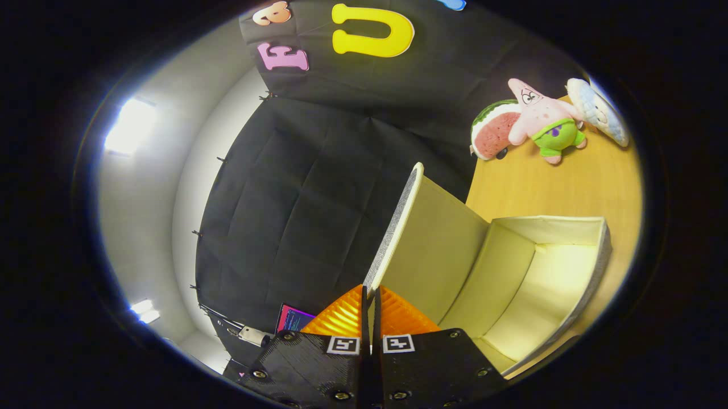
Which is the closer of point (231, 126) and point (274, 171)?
point (274, 171)

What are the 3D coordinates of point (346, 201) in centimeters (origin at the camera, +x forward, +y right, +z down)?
(97.1, -12.5, -6.5)

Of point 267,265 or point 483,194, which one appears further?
point 267,265

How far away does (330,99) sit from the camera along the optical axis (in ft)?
3.057

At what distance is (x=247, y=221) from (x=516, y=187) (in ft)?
3.961

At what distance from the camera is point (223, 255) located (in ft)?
2.767

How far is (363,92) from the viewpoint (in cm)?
76.4

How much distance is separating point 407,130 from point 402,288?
3.383 feet

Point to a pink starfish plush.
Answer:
(545, 119)

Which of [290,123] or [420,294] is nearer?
[420,294]

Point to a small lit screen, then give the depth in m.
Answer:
(293, 319), 0.771 m

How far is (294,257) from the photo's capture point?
90.8cm

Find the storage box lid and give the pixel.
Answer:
(398, 227)

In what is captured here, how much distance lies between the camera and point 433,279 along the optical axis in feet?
0.597

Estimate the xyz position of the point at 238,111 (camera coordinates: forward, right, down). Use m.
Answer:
(1.137, -1.225, -1.074)

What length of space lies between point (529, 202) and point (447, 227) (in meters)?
0.325

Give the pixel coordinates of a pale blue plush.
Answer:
[599, 111]

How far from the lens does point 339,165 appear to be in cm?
99.1

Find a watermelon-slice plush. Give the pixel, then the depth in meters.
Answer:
(493,129), 0.386 meters

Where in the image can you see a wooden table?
(546, 182)

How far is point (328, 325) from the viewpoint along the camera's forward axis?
0.080m

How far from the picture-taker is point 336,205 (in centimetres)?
96.3

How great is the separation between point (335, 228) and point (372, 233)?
19.8 centimetres
